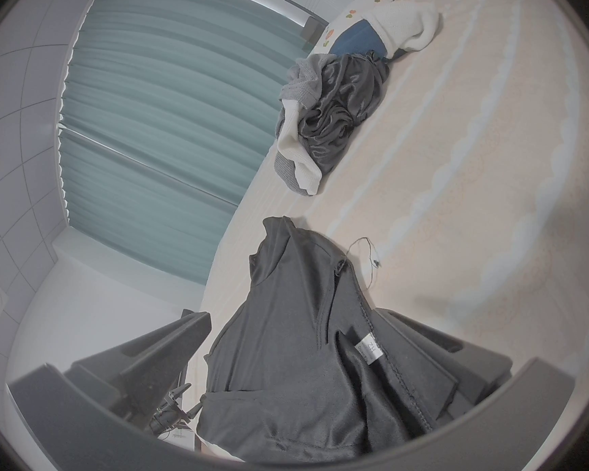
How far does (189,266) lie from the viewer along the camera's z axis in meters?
2.331

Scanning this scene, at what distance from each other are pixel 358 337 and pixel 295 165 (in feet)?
0.859

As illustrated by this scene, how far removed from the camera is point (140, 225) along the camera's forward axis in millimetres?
1761

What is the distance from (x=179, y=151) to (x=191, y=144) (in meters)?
0.150

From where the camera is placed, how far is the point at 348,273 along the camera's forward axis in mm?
171

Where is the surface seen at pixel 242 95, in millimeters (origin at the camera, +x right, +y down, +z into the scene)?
(-421, -1136, 1153)

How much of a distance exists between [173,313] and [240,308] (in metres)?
2.477

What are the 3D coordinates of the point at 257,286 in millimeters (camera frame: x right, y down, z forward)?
(-74, 104, 350)

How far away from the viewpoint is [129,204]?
1.561m

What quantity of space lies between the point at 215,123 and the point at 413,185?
5.413 feet

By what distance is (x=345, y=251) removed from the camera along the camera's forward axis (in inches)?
7.48

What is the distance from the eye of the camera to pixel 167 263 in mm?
2209

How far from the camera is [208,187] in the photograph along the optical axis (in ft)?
5.299

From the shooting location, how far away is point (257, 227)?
1.812 ft

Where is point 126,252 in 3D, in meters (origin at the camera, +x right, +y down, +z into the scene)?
(-2.483, 0.287, 1.969)

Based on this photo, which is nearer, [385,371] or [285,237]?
[385,371]

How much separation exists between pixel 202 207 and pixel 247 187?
0.580 meters

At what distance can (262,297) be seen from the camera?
0.311 meters

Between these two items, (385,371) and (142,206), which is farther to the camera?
(142,206)

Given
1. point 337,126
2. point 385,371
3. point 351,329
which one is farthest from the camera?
point 337,126

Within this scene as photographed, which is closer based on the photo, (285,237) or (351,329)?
(351,329)

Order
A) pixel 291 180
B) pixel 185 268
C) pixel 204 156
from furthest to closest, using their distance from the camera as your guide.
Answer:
pixel 185 268 > pixel 204 156 > pixel 291 180

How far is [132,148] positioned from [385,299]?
2.163 metres
